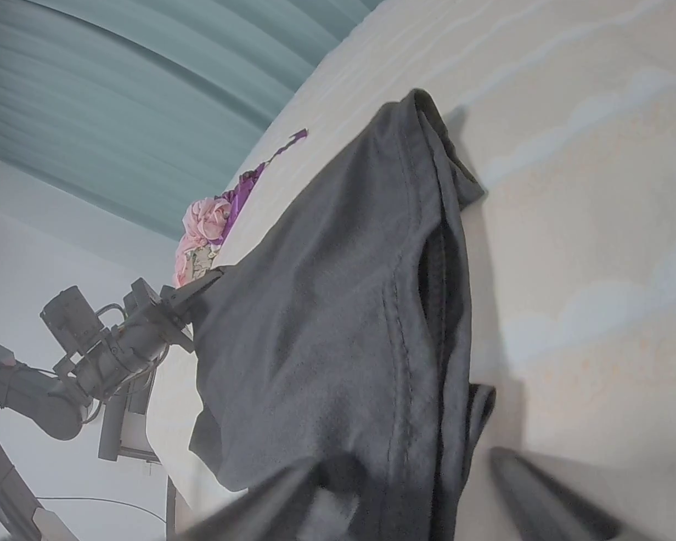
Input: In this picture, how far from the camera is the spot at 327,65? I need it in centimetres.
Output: 82.7cm.
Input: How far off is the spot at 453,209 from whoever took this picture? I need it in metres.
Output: 0.132m.
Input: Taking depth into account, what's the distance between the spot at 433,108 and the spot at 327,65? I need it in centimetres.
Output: 85.2cm.
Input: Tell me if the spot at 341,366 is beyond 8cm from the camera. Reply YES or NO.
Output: YES.
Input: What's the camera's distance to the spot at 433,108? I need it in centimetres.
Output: 17.8cm.
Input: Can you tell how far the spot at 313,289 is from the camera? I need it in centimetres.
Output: 19.2cm.
